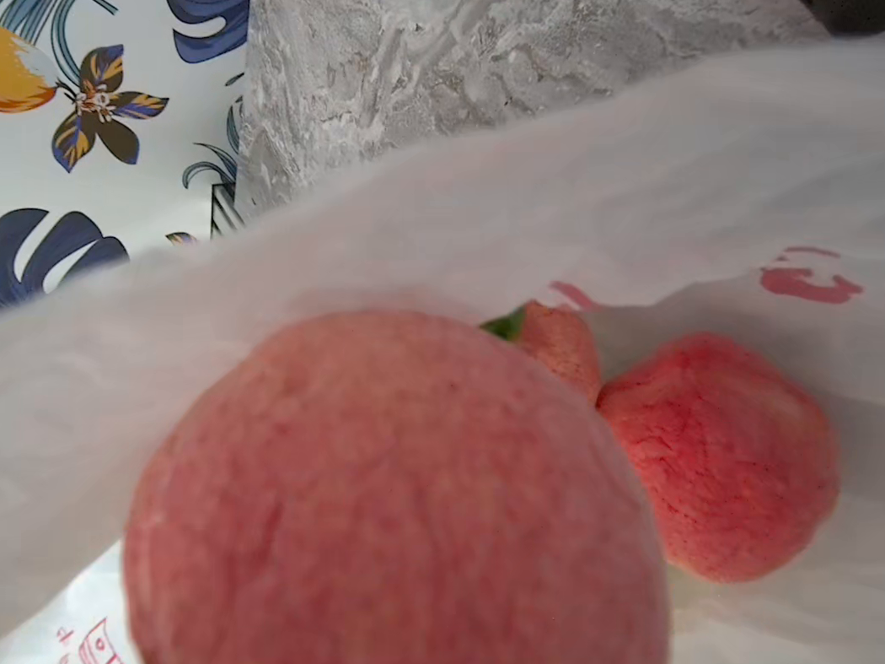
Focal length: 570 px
Is the separation between the red fruit located at [719, 454] and the tool tip below 200 millimetres?
yes
